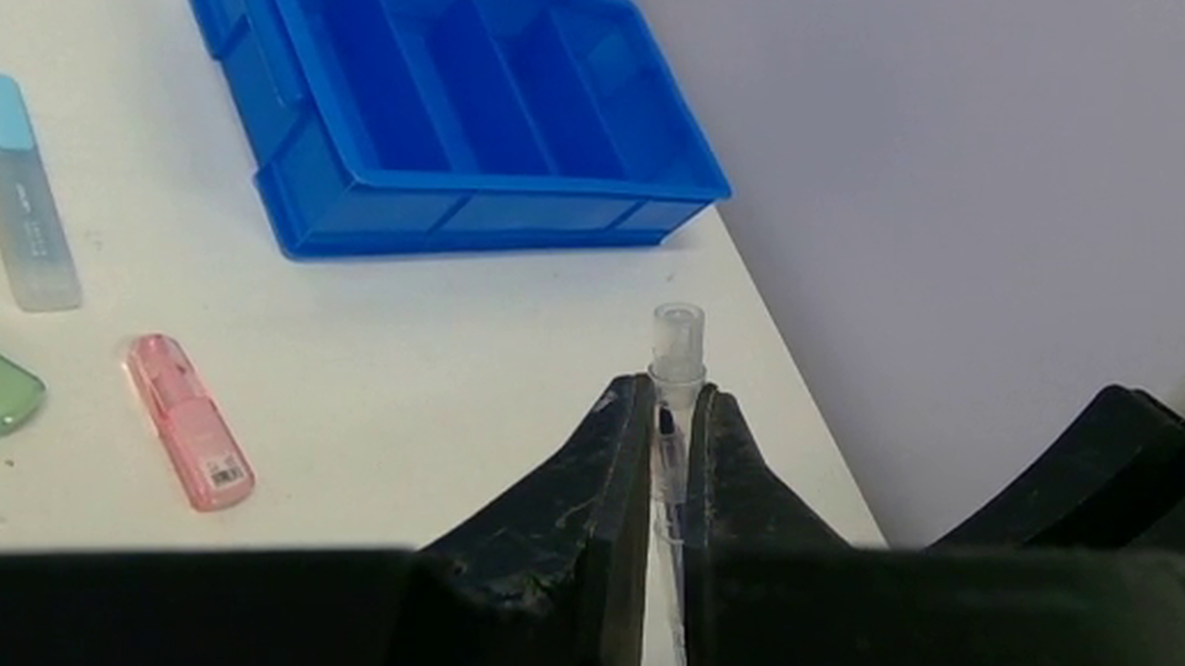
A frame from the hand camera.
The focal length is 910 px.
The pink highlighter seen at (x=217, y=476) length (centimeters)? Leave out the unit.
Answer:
8.6
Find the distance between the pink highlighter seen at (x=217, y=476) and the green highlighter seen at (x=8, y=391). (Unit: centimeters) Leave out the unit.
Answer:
8.3
